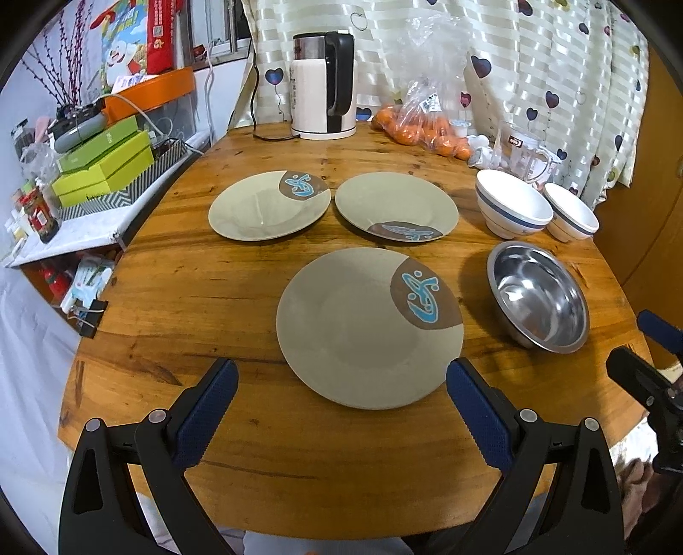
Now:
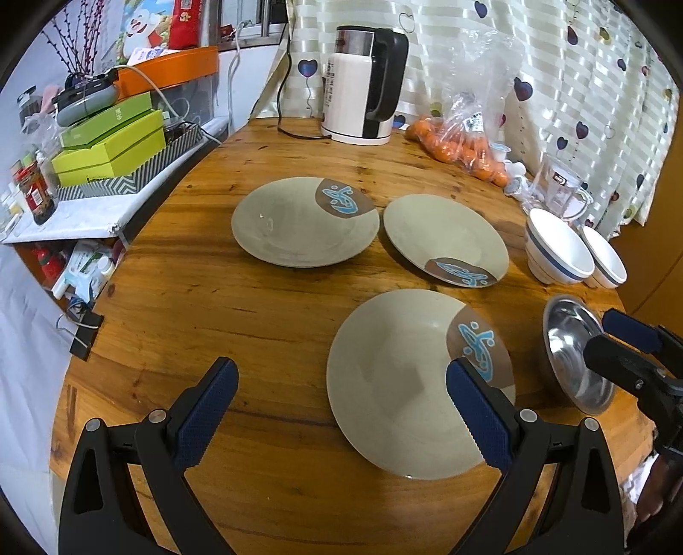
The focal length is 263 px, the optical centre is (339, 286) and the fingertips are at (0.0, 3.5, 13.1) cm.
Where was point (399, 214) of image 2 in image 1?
[350, 190]
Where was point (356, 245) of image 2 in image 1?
[309, 219]
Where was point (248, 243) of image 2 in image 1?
[223, 229]
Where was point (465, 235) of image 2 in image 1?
[414, 201]
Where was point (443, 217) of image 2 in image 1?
[392, 188]
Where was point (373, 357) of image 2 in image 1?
[320, 305]
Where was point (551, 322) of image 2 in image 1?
[501, 267]
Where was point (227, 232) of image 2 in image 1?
[206, 223]
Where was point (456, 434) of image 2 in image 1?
[403, 368]
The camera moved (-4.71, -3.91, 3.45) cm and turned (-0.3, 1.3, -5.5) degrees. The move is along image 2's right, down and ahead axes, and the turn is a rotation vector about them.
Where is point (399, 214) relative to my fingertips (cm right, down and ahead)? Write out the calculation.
In image 1: (350, 190)
Lens distortion: small
With the camera's turn undone = (350, 190) rotated by (0.3, -1.3, 5.5) degrees = (353, 190)
Parallax in x = 353 - 399 = -46 px
Pixels from centre = 353 - 339 = 14 px
Depth = (focal length * move right - pixels from centre * move ahead) / parallax = (263 * (-4.71) - 14 * 3.45) / (-46) = (-1238.73 - 48.3) / (-46) = -1287.03 / (-46) = 28.0 cm
Right of the camera ~ 6.7 cm
Down from the camera ~ -8.0 cm
From the fingertips = (right, down, depth) - fingertips = (6.7, -8.0, 28.0) - (0.0, 3.5, 13.1) = (6.7, -11.5, 14.9) cm
If I closed now, would that point be between the fingertips? no
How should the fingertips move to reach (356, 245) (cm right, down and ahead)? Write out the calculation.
In image 1: (309, 219)
Lens distortion: small
With the camera's turn undone = (309, 219) rotated by (0.3, -1.3, 5.5) degrees = (310, 214)
Parallax in x = 310 - 356 = -46 px
Pixels from centre = 310 - 339 = -29 px
Depth = (focal length * move right - pixels from centre * move ahead) / parallax = (263 * (-4.71) - (-29) * 3.45) / (-46) = (-1238.73 - (-100.05)) / (-46) = -1138.68 / (-46) = 24.8 cm
Right of the camera = (x - centre x) * depth / focal length = (356 - 339) * 24.8 / 263 = 1.6 cm
Down from the camera = (y - centre y) * depth / focal length = (245 - 286) * 24.8 / 263 = -3.9 cm
From the fingertips = (right, down, depth) - fingertips = (1.6, -3.9, 24.8) - (0.0, 3.5, 13.1) = (1.6, -7.4, 11.7) cm
If I closed now, would that point be between the fingertips? no
